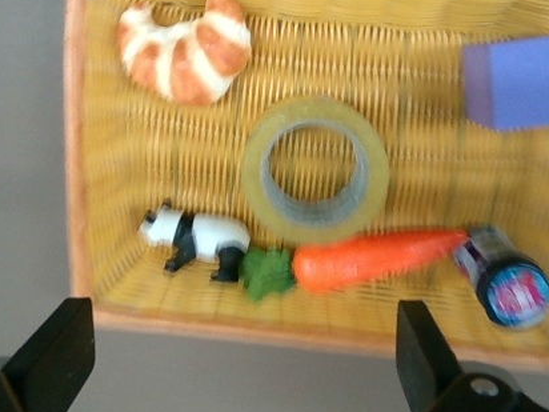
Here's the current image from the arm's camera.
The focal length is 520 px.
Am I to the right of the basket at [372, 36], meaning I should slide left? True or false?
False
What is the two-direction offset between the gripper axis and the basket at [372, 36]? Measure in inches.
3.4 in to the right, 4.7 in up
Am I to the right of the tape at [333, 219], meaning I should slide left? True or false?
False
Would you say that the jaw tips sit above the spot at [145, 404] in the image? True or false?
True
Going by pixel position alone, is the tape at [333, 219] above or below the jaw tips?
Above
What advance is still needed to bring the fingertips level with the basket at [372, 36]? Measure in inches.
10.4 in
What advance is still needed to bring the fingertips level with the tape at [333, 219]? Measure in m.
0.238 m
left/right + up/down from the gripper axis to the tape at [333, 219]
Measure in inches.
2.1 in to the right, 1.0 in down
